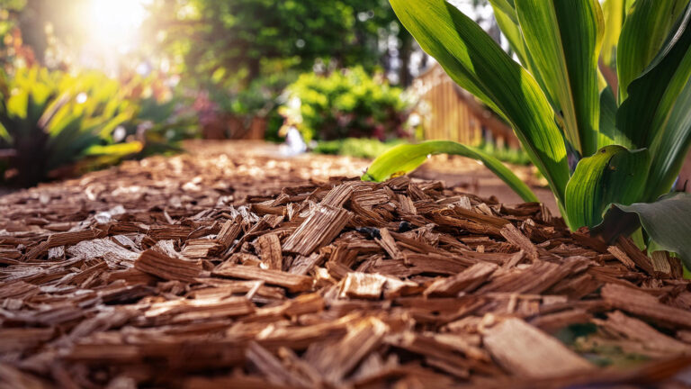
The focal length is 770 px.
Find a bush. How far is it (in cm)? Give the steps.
Pixel: (345, 106)
Opposite edges: (283, 104), (406, 111)
Size in pixels = sqrt((406 - 283)**2 + (111 - 104)**2) = 123 px
True size ~ 75.8 cm
Distance from the camera = focal length * true size / size in pixels = 770 * 75.8 / 123 = 474.5 cm
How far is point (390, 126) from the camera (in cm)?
484.4
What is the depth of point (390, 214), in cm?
194.6
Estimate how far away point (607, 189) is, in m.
1.965
